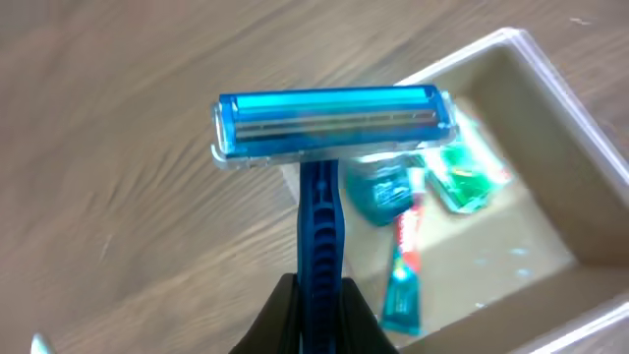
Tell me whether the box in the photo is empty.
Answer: No, there are some items inside it.
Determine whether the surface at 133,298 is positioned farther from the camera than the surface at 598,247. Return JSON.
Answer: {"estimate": true}
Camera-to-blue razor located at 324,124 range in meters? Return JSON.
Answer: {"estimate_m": 0.060}
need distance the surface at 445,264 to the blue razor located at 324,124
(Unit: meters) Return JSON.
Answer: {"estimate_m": 0.272}
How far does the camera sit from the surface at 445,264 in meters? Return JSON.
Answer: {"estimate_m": 0.289}
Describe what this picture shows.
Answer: A black gripper holds a blue razor upright over a brown wood-look surface, beside an open white box with a few colourful items inside.
